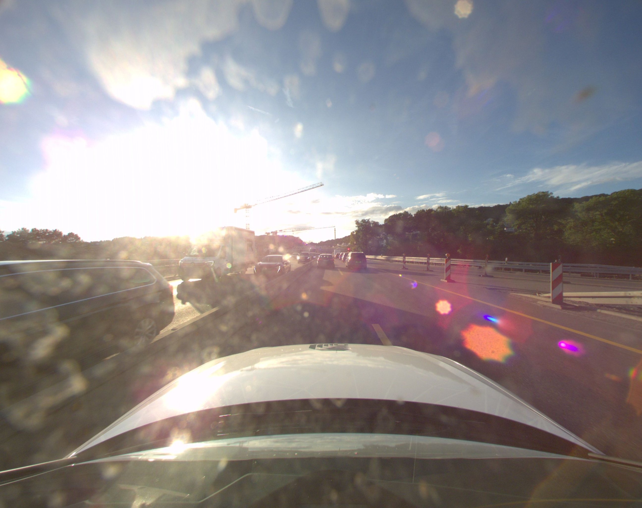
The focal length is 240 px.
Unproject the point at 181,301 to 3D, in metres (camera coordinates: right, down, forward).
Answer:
(-2.87, 0.95, 4.79)

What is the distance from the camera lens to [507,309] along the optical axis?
6.06 metres

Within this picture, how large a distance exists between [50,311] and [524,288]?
1313cm

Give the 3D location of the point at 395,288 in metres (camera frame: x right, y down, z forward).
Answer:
(2.89, 1.46, 9.85)

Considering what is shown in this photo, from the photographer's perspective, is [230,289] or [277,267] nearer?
[230,289]

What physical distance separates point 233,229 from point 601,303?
16.7 metres

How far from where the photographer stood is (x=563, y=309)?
6.14 meters

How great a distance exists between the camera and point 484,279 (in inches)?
532

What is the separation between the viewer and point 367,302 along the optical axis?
7.26 m

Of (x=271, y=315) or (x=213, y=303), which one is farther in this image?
(x=213, y=303)

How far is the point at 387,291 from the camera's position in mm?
9467

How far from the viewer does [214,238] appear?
15034 mm

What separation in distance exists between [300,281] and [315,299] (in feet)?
17.4

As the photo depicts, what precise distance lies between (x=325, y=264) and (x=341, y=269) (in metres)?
1.73

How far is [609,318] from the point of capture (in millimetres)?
5210

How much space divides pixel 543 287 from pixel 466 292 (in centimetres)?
432

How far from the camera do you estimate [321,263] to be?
72.4ft

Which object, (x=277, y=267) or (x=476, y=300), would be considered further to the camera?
(x=277, y=267)

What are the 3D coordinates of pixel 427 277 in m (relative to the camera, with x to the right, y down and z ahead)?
(6.08, 1.45, 14.27)

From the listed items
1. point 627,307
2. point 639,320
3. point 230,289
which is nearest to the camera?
point 639,320

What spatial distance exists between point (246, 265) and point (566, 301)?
17034mm

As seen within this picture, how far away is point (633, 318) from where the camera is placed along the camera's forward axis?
5.15 m

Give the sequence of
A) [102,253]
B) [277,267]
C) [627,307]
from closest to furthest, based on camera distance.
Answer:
[627,307]
[277,267]
[102,253]
